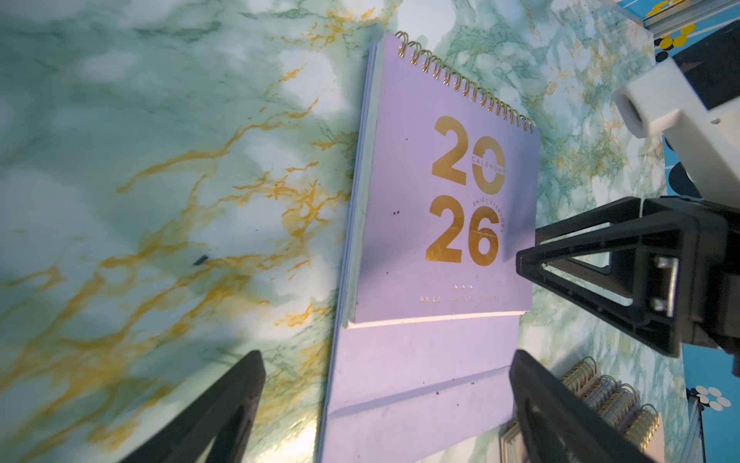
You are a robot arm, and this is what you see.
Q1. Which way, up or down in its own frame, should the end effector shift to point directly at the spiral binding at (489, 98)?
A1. It's up.

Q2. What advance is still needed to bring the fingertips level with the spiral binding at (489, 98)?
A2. 13.5 cm along the approach axis.

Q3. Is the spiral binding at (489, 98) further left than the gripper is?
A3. No.

